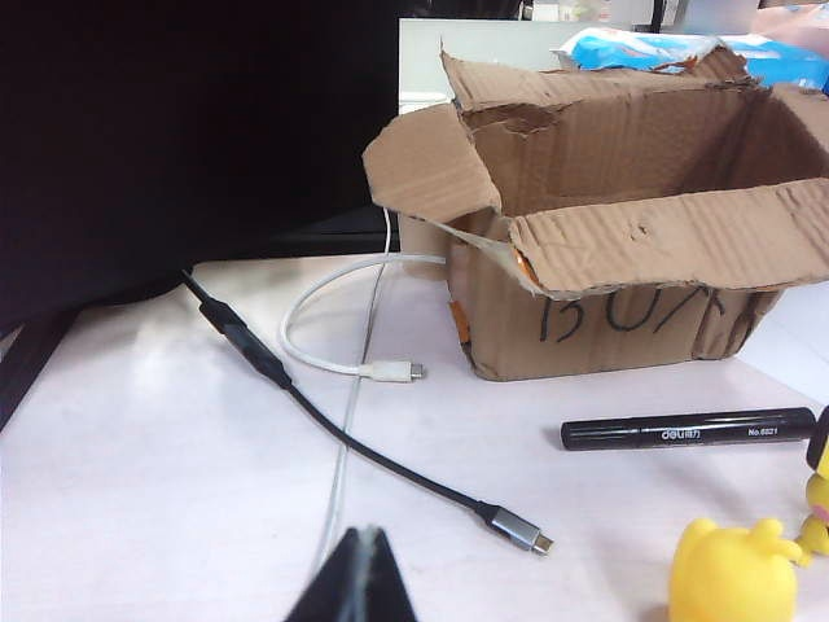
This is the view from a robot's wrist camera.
The distance from the gripper fingertips to the box located at <631, 213> is what? Reply in plain English. Answer: That's about 8.7 inches.
Is the yellow toy located at <732, 575> on the left or right of the gripper as seen in the photo? Reply in plain English. Answer: Right for the yellow toy located at <732, 575>.
How close are the fingertips to the black marker, distance-wise? Reply in plain English. Answer: The gap is 11.8 inches.
How far away along the pointing direction is the yellow toy located at <732, 575> from the gripper fingertips? Reply in plain English. Answer: 2.9 inches along the approach axis.
